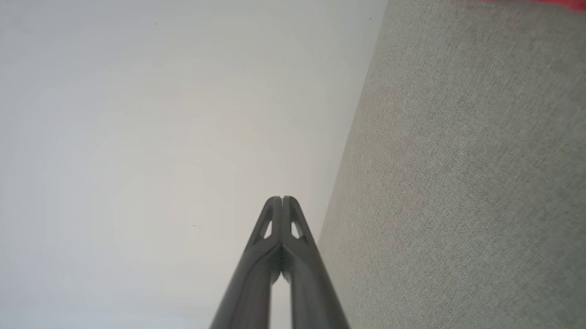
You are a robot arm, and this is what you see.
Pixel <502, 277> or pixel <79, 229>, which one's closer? pixel <502, 277>
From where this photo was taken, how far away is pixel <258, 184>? 28.0 in
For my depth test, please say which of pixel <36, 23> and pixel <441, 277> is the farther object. pixel <36, 23>
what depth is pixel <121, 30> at 18.9 in
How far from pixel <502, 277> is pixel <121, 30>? 25.1 in
